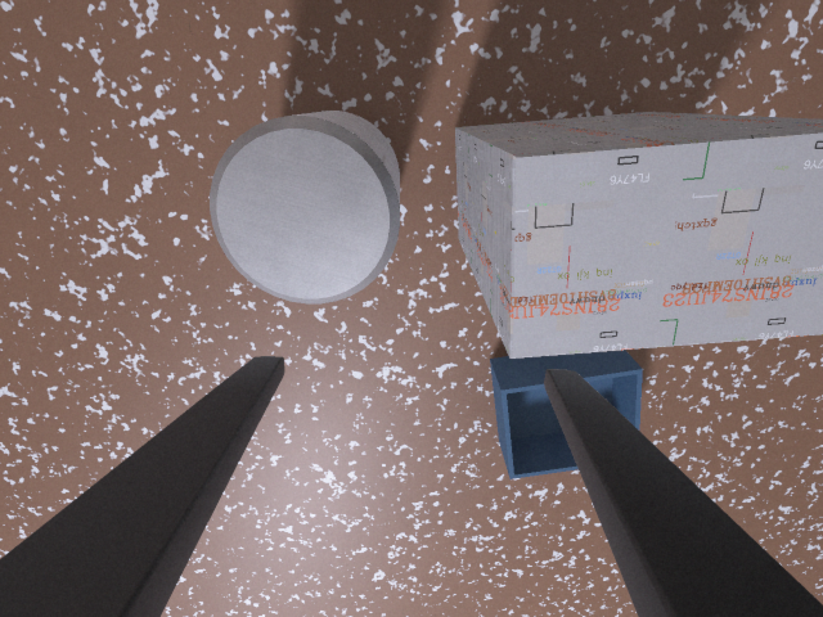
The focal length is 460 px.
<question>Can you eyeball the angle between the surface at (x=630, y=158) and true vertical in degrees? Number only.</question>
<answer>90</answer>
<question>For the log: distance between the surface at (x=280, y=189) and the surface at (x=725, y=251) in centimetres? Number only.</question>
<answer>15.2</answer>
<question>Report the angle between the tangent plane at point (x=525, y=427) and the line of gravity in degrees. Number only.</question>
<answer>90</answer>
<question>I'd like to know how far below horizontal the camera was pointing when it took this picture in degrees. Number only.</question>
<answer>66</answer>
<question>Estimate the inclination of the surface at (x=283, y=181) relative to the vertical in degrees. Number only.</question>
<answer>90</answer>
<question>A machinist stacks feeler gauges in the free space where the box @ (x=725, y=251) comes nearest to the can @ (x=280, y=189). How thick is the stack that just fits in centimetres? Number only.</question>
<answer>3.4</answer>
